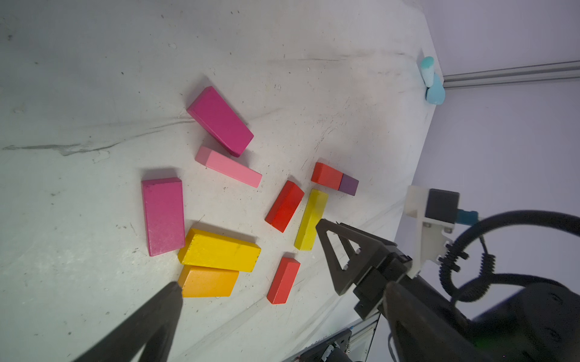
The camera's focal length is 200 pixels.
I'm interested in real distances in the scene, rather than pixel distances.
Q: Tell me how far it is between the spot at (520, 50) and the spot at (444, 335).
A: 75.9 cm
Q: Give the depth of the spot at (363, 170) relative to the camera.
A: 41.7 cm
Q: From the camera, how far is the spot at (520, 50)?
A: 49.5 cm
